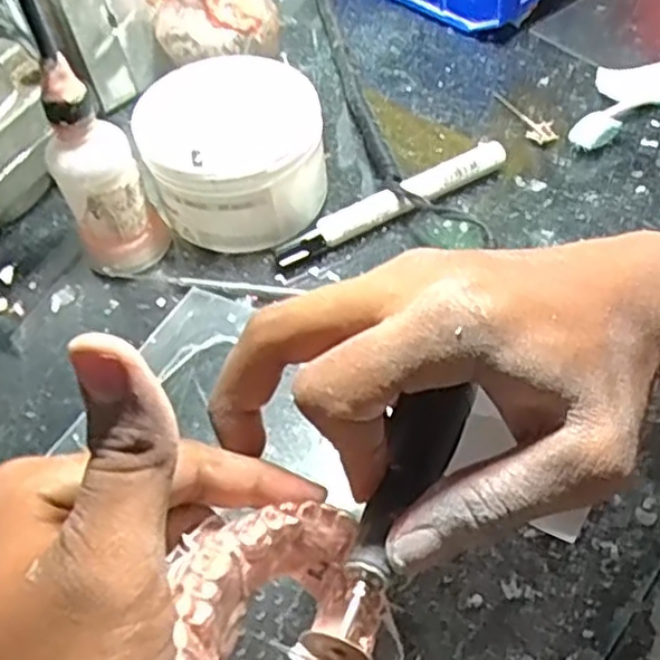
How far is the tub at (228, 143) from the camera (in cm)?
40.7
